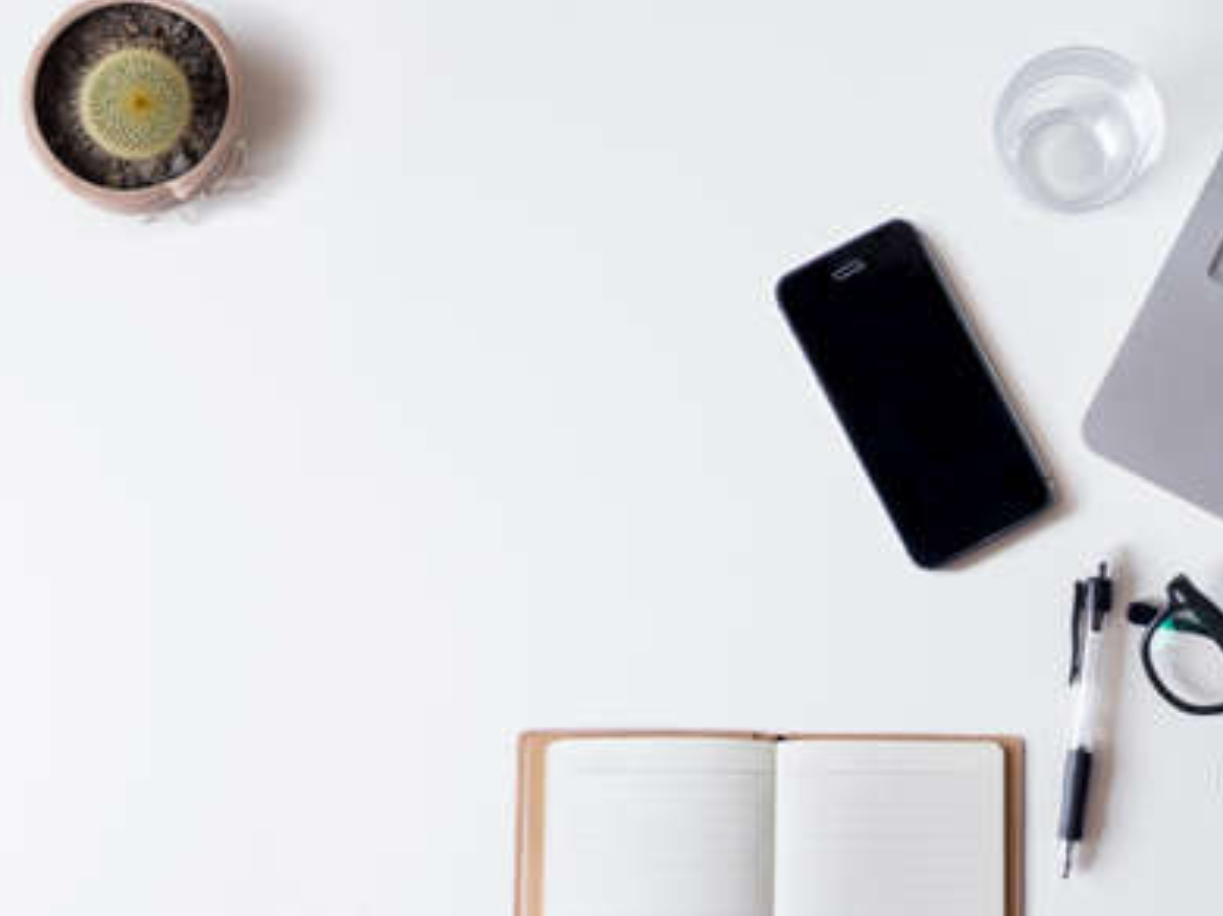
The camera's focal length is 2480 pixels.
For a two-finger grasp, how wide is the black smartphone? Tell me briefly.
I'd estimate 2.8 inches.
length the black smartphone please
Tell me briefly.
Maybe 5.7 inches.
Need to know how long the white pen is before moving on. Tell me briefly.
Looks like 5.4 inches.
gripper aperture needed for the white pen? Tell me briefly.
roughly 0.4 inches
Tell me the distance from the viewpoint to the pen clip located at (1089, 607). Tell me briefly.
Its depth is about 42.6 inches.
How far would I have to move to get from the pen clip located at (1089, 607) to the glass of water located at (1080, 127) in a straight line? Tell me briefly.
Just about 8.7 inches.
